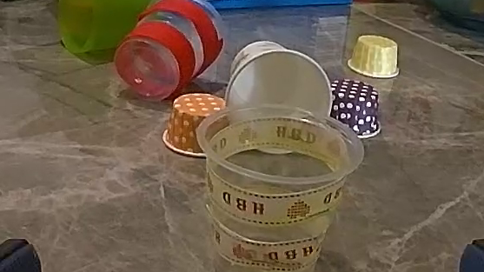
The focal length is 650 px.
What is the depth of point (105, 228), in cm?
34.0
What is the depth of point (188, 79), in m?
0.498
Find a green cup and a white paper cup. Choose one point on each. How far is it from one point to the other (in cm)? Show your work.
Green cup: pixel (100, 10), depth ≈ 55.0 cm
White paper cup: pixel (279, 79), depth ≈ 42.5 cm
Offset in the image plane ≈ 16.2 cm
Depth offset = 55.0 − 42.5 = 12.5 cm
Straight-line distance = √(offset in the image plane² + depth offset²) = √(16.2² + 12.5²) = 20.5 cm
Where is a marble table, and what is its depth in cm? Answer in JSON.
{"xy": [41, 140], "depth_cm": 42.3}
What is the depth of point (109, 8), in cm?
55.6
